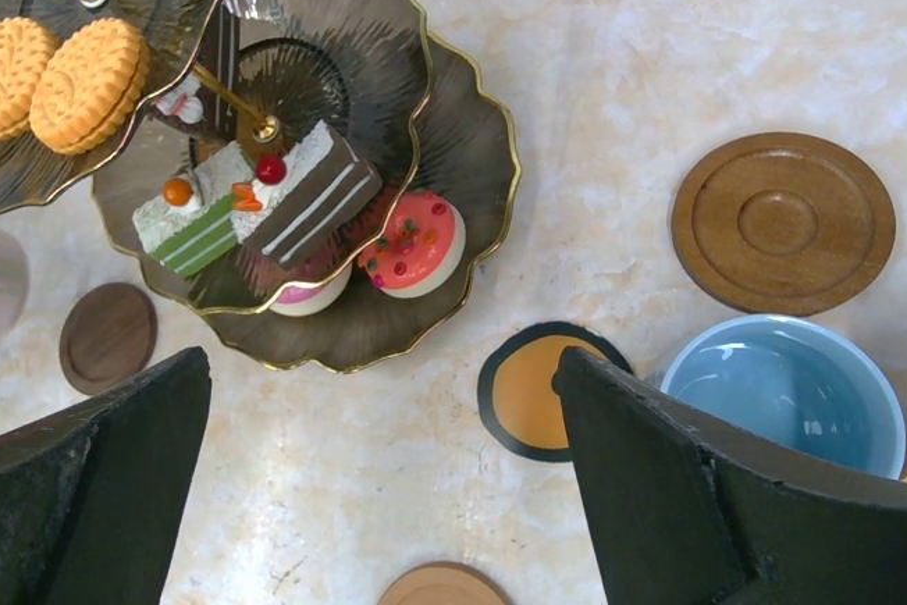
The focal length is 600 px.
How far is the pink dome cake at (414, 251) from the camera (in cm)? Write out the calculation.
Physical size ~ 6.7 cm
Opposite edges: (385, 294), (449, 203)
Apparent size = sqrt((449 - 385)**2 + (294 - 203)**2) = 111 px
Depth = focal length * physical size / apparent size = 600 * 6.7 / 111 = 36.2 cm
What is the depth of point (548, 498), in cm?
34.3
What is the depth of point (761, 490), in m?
0.069
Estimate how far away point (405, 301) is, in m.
0.377
